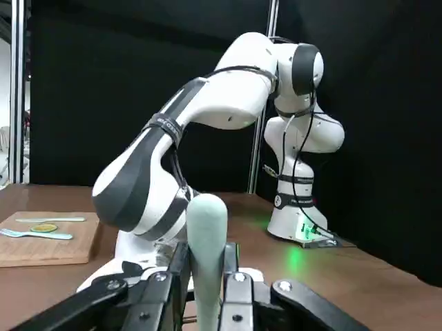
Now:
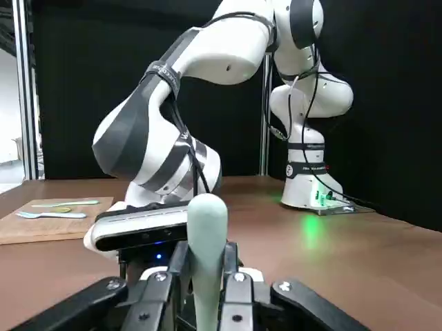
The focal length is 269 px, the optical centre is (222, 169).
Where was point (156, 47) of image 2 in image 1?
[155, 60]
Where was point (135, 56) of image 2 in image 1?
[133, 68]
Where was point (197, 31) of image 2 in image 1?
[203, 82]
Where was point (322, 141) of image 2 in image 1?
[311, 175]
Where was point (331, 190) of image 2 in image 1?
[316, 225]
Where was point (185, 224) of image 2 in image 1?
hidden
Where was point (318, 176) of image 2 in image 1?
[304, 209]
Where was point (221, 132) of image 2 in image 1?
[213, 149]
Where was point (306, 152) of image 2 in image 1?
[296, 185]
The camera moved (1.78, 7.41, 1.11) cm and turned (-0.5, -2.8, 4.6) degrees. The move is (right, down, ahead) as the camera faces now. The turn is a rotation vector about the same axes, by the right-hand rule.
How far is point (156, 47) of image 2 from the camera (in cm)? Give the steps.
Same point in image 1: (155, 60)
Lens distortion: small
Without the rotation = (155, 60) rotated by (0.5, 2.8, -4.6) degrees = (160, 64)
Disparity in y = 64 - 47 = 17 px
Pixels from centre = 64 - 169 = -105 px
Depth = (focal length * move down - pixels from centre * move ahead) / disparity = (269 * 7.41 - (-105) * 1.11) / 17 = (1993.29 - (-116.55)) / 17 = 2109.84 / 17 = 124.1 cm
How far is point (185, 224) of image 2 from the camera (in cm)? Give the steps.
Same point in image 1: hidden, so can't triangulate
Depth: about 26.8 cm
